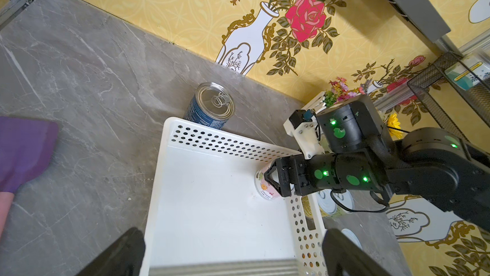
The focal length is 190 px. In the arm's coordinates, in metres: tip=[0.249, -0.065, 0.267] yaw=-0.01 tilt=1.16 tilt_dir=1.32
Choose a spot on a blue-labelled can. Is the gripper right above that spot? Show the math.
Blue-labelled can: at (210, 110)
Spot straight below the gripper: (144, 264)
Offset right in the picture ≈ 0.046 m
Offset up in the picture ≈ 0.224 m
Picture right, in the arm's axes = (cos(yaw), sin(yaw)) = (cos(-0.01), sin(-0.01)) = (1.000, -0.010)
Picture up, in the arm's axes = (-sin(yaw), cos(yaw)) = (0.010, 1.000)
Move = offset right × picture right + offset up × picture up = 0.046 × (1.000, -0.010) + 0.224 × (0.010, 1.000) = (0.048, 0.224) m
Goal = tip + move = (0.249, -0.065) + (0.048, 0.224) = (0.297, 0.159) m
Length of the move = √(0.048² + 0.224²) = 0.229 m
Lined up (within 0.02 m)? 0.229 ≥ 0.02, so no
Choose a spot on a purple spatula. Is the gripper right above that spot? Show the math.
Purple spatula: at (19, 141)
Spot straight below the gripper: (144, 264)
Offset right in the picture ≈ -0.208 m
Offset up in the picture ≈ 0.134 m
Picture right, in the arm's axes = (cos(yaw), sin(yaw)) = (cos(-0.01), sin(-0.01)) = (1.000, -0.010)
Picture up, in the arm's axes = (-sin(yaw), cos(yaw)) = (0.010, 1.000)
Move = offset right × picture right + offset up × picture up = -0.208 × (1.000, -0.010) + 0.134 × (0.010, 1.000) = (-0.207, 0.136) m
Goal = tip + move = (0.249, -0.065) + (-0.207, 0.136) = (0.042, 0.071) m
Length of the move = √((-0.207)² + 0.136²) = 0.248 m
Lined up (within 0.02 m)? 0.248 ≥ 0.02, so no
